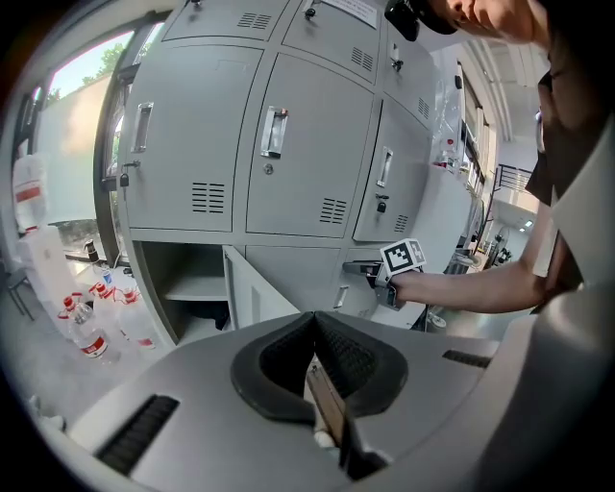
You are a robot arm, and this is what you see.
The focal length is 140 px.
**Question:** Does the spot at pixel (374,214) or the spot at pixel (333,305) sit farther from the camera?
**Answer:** The spot at pixel (333,305)

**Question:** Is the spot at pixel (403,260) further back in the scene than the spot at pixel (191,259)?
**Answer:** No

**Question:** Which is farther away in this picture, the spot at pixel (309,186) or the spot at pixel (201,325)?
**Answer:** The spot at pixel (201,325)

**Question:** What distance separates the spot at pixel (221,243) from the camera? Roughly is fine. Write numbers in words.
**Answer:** Thirty centimetres

